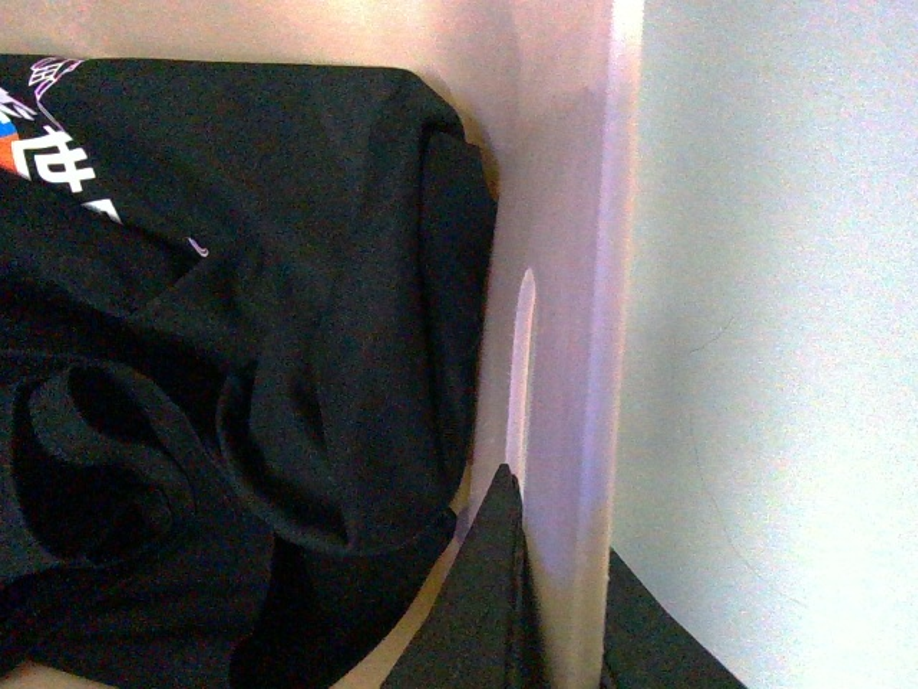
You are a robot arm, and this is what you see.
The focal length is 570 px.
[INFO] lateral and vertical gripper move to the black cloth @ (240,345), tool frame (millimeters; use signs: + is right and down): (-94, 39)
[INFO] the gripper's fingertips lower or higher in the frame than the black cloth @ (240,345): lower
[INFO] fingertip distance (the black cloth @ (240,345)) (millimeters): 155
